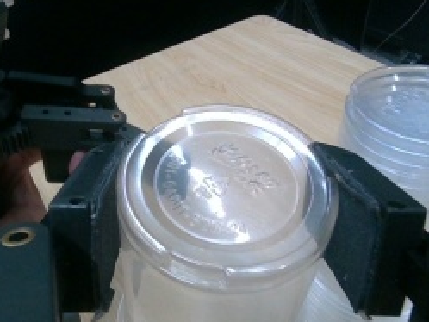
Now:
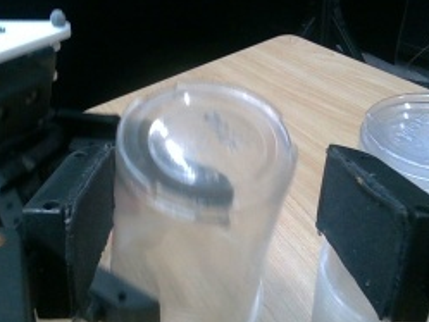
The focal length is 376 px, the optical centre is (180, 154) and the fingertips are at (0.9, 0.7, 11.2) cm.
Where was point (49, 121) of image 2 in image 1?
out of view
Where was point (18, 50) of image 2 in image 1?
out of view
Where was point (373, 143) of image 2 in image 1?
[360, 117]
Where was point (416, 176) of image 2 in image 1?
[403, 150]
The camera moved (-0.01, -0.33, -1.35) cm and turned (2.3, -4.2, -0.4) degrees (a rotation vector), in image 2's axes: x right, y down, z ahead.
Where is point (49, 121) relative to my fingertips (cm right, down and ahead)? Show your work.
Match in image 1: out of view, so can't triangulate
Depth ≈ 20.1 cm
Right of the camera = (x − centre x) × depth / focal length = (49 − 180) × 20.1 / 376 = -7.0 cm
Down from the camera = (y − centre y) × depth / focal length = (121 − 154) × 20.1 / 376 = -1.8 cm
From the fingertips = (right, down, depth) − fingertips = (-7.0, -1.8, 20.1) − (0.9, 0.7, 11.2) = (-7.9, -2.5, 8.9) cm
Between the fingers? no
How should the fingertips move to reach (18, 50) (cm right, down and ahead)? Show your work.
Match in image 1: out of view, so can't triangulate
Depth ≈ 16.8 cm
Right of the camera = (x − centre x) × depth / focal length = (18 − 180) × 16.8 / 376 = -7.2 cm
Down from the camera = (y − centre y) × depth / focal length = (50 − 154) × 16.8 / 376 = -4.6 cm
From the fingertips = (right, down, depth) − fingertips = (-7.2, -4.6, 16.8) − (0.9, 0.7, 11.2) = (-8.1, -5.3, 5.6) cm
Between the fingers? no
